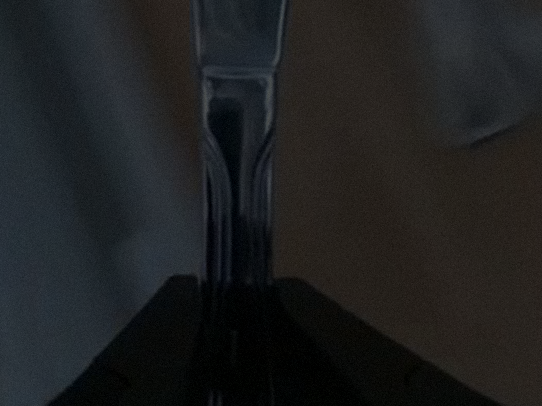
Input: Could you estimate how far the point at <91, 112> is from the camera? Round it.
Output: 8 inches.
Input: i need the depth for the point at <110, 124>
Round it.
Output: 8 inches.
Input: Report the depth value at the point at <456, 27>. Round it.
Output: 7 inches.
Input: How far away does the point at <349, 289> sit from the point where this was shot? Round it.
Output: 7 inches.
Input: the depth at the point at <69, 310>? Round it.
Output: 8 inches.
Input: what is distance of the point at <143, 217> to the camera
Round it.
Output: 8 inches.
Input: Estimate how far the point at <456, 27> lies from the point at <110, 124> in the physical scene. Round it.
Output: 4 inches.
